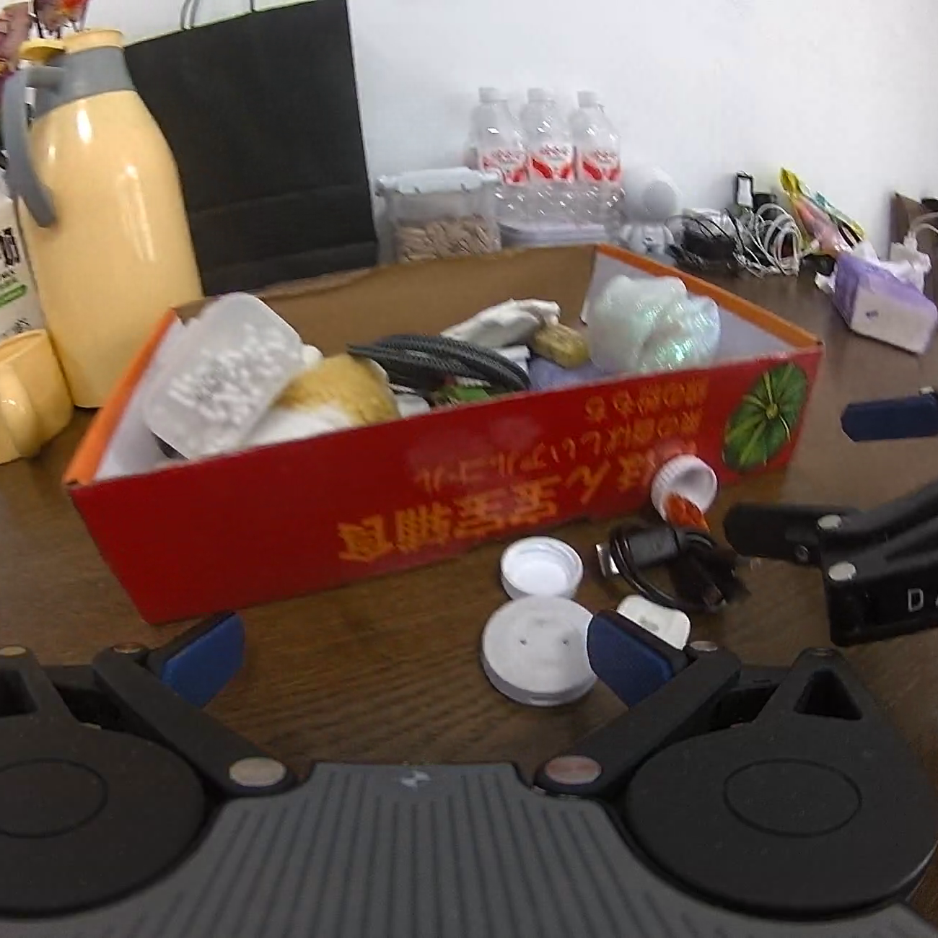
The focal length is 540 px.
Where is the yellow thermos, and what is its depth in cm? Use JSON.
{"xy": [104, 216], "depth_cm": 30.7}
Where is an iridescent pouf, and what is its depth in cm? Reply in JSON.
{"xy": [656, 325], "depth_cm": 21.3}
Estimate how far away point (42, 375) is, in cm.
33.4
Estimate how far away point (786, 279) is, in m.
0.568
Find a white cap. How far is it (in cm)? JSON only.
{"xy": [542, 566], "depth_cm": 19.6}
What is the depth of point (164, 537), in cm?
17.0
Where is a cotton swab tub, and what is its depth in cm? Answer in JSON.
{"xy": [226, 375], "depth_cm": 19.0}
